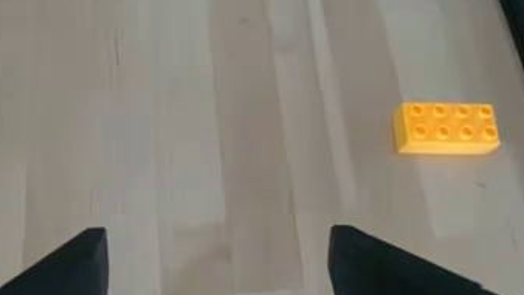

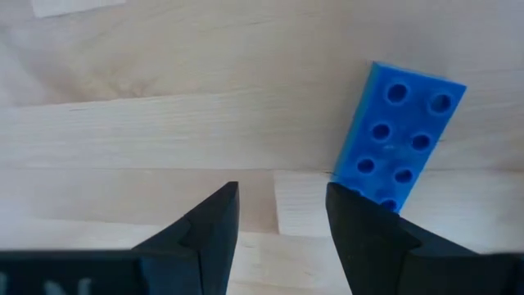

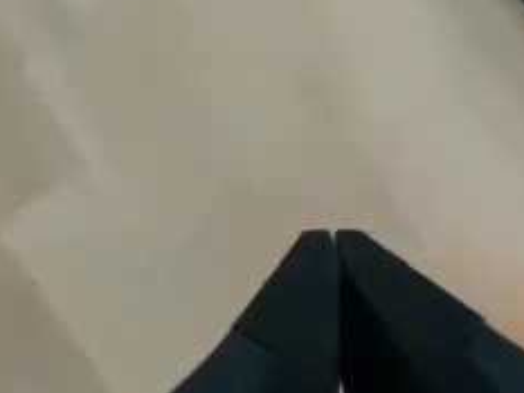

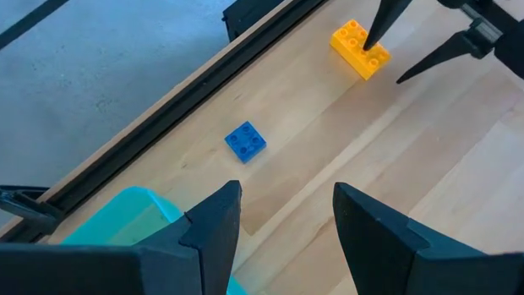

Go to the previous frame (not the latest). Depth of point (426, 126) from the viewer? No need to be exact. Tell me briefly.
It's 315 millimeters away.
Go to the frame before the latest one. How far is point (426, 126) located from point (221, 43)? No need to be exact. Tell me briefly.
96 millimeters
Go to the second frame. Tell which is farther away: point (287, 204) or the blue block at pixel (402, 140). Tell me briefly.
It's point (287, 204).
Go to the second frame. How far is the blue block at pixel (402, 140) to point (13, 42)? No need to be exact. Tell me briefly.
It comes to 235 millimeters.
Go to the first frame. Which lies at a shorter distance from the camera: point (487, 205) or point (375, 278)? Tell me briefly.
It looks like point (375, 278) is nearer.
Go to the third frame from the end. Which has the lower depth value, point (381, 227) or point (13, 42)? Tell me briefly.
That's point (381, 227).
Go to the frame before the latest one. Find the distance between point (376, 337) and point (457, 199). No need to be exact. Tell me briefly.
approx 247 millimeters
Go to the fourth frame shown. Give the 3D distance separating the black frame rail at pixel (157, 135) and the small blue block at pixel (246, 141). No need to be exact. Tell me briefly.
Roughly 103 millimeters.
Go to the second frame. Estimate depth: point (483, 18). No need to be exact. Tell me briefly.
Somewhere near 106 millimeters.
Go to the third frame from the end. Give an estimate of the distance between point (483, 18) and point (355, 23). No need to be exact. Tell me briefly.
About 50 millimeters.
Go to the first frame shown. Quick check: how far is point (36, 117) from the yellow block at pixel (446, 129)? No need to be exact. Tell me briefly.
About 298 millimeters, straight-line.
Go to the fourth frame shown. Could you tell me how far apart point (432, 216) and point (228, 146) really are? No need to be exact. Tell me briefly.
Approximately 233 millimeters.
